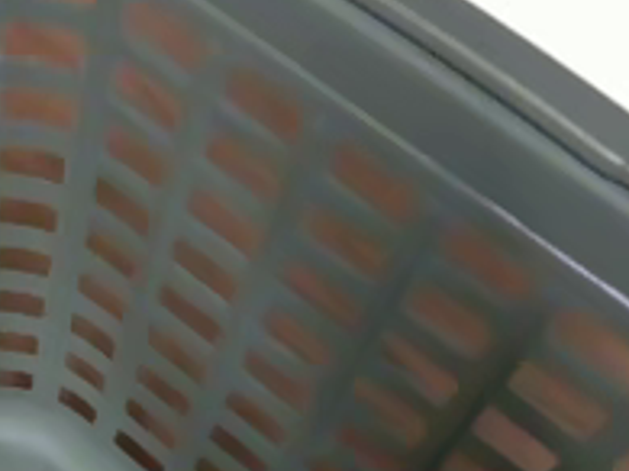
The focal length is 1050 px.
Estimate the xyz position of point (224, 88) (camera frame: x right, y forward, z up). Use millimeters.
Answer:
(-21, 246, 34)

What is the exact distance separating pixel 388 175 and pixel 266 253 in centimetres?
5.2

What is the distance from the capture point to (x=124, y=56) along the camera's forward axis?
0.257 metres

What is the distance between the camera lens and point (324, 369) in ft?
0.939

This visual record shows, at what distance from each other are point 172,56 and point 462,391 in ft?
0.348

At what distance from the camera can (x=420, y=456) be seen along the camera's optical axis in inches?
11.12

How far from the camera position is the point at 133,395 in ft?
1.171

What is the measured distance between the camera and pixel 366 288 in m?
0.257

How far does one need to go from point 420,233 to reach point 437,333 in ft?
0.095

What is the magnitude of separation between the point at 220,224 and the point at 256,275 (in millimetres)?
17

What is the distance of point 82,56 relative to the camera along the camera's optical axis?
265 millimetres

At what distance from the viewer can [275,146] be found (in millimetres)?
247

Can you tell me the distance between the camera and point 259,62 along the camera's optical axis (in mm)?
236

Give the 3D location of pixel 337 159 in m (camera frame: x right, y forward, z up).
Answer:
(0.005, 0.240, 0.017)

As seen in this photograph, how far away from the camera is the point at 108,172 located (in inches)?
11.47

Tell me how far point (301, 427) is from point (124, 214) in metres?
0.084

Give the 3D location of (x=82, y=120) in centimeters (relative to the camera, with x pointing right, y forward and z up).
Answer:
(-6.2, 28.0, 3.0)
